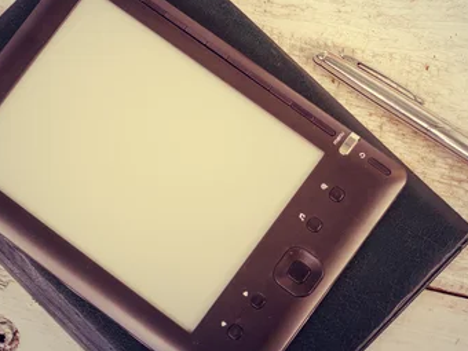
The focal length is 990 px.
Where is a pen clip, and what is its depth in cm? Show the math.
Location: (383, 79)
Edge pixels: (343, 55), (421, 102)
Apparent size = √((421 - 343)² + (102 - 55)²) = 91 px
True size ≈ 4.1 cm
Distance = focal length × true size / apparent size = 990 × 4.1 / 91 = 44.6 cm
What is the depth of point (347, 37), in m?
0.454
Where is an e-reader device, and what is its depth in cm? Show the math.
Location: (161, 178)
Edge pixels: (0, 58), (322, 293)
Apparent size = √((322 - 0)² + (293 - 58)²) = 399 px
True size ≈ 16.4 cm
Distance = focal length × true size / apparent size = 990 × 16.4 / 399 = 40.7 cm
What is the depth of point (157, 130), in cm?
41.2
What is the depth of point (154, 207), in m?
0.408
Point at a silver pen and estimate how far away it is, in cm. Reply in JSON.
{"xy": [438, 127], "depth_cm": 43.9}
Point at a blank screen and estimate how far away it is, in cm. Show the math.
Location: (142, 158)
Edge pixels: (24, 76), (274, 263)
Apparent size = √((274 - 24)² + (263 - 76)²) = 312 px
True size ≈ 12.9 cm
Distance = focal length × true size / apparent size = 990 × 12.9 / 312 = 40.9 cm
